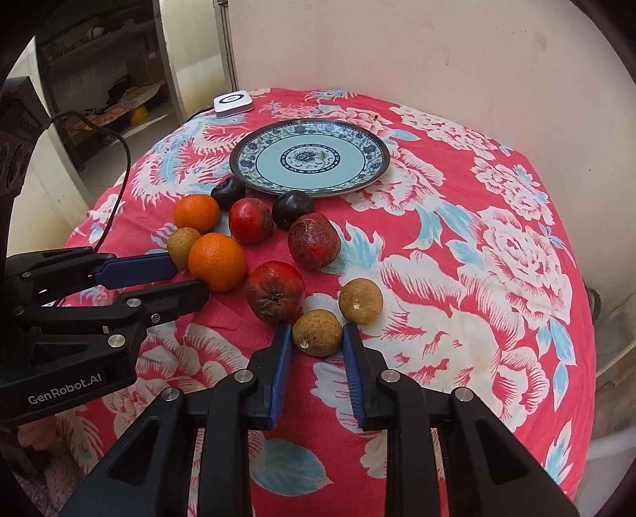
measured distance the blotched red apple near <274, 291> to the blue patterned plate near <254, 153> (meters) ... 0.172
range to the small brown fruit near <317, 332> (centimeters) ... 11.0
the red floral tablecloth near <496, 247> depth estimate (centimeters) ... 16.4
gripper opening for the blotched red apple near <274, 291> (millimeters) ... 31
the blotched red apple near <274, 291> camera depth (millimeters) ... 114
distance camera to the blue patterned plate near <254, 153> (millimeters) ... 222
